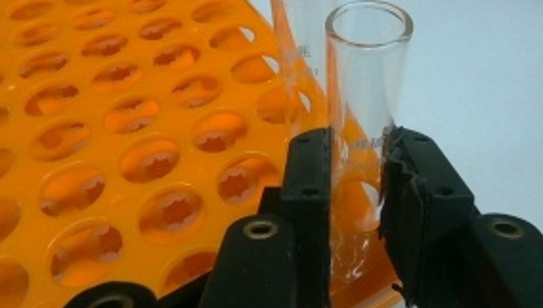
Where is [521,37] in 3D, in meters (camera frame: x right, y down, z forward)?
(0.147, -0.069, 0.228)

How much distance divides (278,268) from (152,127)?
0.091 meters

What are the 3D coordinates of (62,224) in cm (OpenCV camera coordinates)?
(-5.6, 1.9, 11.9)

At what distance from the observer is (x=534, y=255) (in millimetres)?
61

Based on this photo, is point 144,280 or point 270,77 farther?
point 270,77

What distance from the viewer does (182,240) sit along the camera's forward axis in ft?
0.365

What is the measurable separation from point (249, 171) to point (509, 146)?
0.411 ft

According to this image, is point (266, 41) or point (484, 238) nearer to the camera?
point (484, 238)

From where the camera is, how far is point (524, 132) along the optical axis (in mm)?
182

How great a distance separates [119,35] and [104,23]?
0.050 ft

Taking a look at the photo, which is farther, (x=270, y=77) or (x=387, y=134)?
(x=270, y=77)

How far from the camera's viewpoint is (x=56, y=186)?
0.426ft

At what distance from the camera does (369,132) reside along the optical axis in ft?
0.244

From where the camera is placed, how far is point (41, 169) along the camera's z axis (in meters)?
0.133

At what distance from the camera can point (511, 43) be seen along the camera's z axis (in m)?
0.225

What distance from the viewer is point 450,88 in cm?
20.6

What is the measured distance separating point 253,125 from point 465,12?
0.189 m

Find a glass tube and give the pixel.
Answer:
(364, 127)
